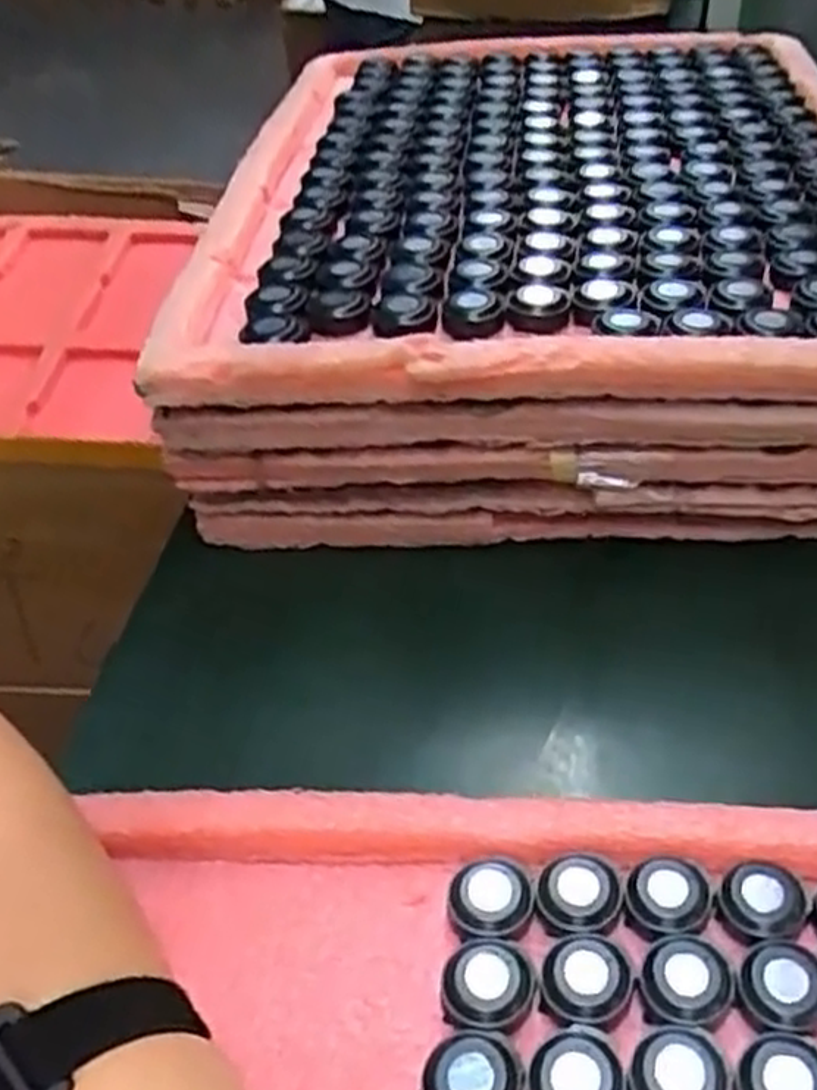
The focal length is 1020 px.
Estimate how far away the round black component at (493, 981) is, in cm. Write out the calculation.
Opposite edges: (441, 987), (536, 987)
Actual span ≈ 3.0 cm
Span in pixels = 536 - 441 = 95 px
Depth = focal length × actual span / span in pixels = 1020 × 3.0 / 95 = 32.2 cm
